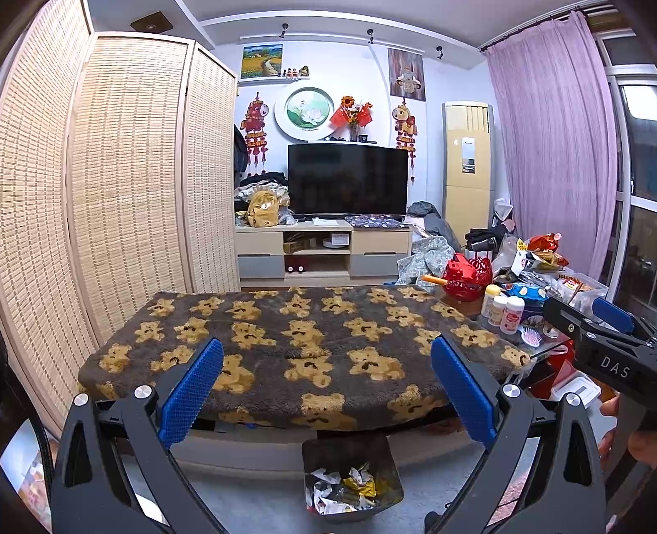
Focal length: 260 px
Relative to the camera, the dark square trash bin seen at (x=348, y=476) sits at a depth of 50 cm.
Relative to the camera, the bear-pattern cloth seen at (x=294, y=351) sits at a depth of 57 cm.
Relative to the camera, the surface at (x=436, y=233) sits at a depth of 208 cm.
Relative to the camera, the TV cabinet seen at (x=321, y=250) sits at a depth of 197 cm.
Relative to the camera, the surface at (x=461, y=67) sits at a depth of 195 cm.
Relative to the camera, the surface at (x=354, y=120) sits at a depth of 208 cm.
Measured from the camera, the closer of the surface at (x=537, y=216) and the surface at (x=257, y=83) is the surface at (x=537, y=216).
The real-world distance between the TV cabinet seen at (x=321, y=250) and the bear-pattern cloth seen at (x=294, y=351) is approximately 144 cm.
